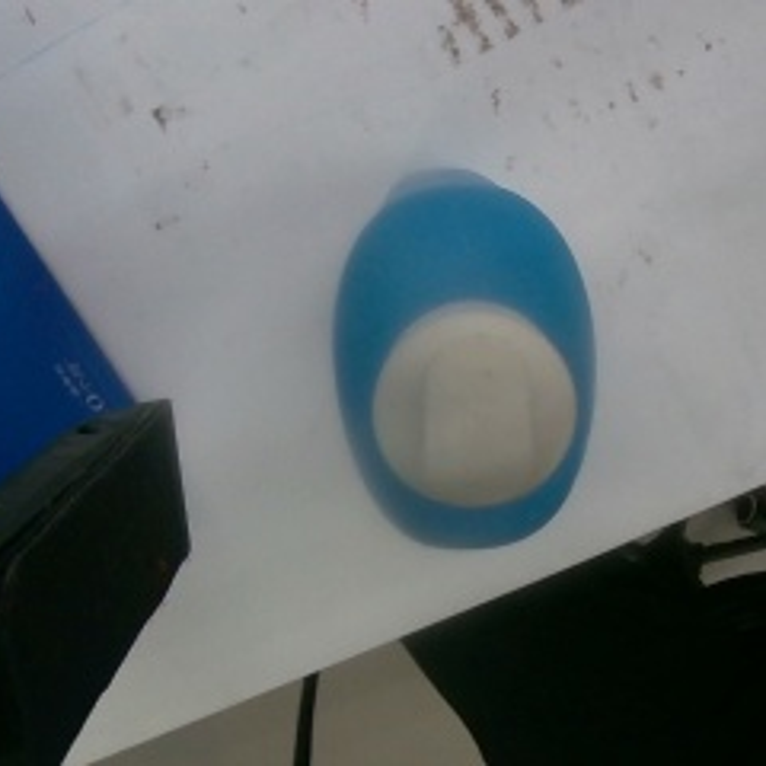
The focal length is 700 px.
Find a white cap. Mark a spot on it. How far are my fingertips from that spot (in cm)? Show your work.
Where the fingertips would meet: at (487, 430), depth ≈ 11.4 cm
White cap: at (477, 400), depth ≈ 10.3 cm
Forward = object depth − fingertip depth = 10.3 − 11.4 = -1.1 cm
Right of the fingertips ≈ -0.2 cm
Down from the fingertips ≈ -0.5 cm
Total distance = √(forward² + right² + down²) = √((-1.1)² + (-0.2)² + (-0.5)²) = 1.2 cm
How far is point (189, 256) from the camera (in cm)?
27.6
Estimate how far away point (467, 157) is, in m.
0.264
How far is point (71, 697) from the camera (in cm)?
7.2
